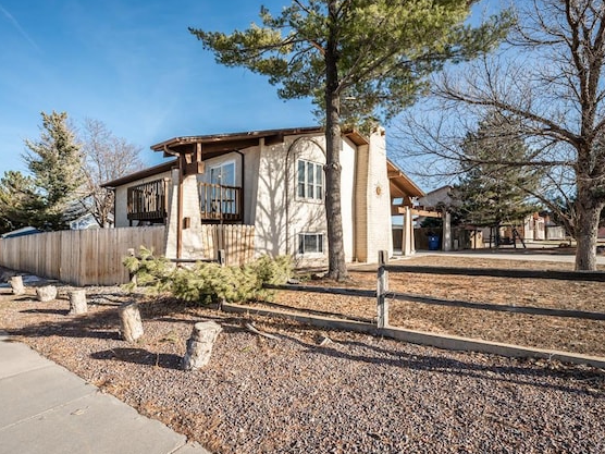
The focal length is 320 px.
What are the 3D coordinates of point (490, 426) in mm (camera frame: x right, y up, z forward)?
(1478, -1574, 2596)

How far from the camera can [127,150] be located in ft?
87.6

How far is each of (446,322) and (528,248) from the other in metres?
25.2

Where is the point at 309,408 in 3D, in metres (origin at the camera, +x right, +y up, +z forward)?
(0.06, -1.62, 2.87)

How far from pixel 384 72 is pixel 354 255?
8.02 m

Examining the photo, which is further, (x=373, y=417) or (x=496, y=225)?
(x=496, y=225)

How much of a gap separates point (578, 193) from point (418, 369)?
7.10 meters

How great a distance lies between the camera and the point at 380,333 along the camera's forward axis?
15.4ft

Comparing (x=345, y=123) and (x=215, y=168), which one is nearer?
(x=345, y=123)

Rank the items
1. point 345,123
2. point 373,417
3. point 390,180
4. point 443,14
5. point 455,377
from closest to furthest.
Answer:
point 373,417
point 455,377
point 443,14
point 345,123
point 390,180

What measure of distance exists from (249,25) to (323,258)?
871cm

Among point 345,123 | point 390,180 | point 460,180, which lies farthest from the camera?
point 390,180

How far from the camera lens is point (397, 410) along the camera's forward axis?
2824 mm

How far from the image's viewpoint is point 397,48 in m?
7.66

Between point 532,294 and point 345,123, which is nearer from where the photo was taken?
point 532,294

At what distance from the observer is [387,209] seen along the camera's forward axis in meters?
16.3

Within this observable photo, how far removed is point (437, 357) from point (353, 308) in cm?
233

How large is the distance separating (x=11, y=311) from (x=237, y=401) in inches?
273

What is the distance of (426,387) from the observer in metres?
3.25

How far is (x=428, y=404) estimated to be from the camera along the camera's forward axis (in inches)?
115

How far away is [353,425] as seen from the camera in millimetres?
2623

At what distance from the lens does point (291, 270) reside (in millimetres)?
6698

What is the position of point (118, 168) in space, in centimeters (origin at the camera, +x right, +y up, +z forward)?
(-1544, 491, 2624)
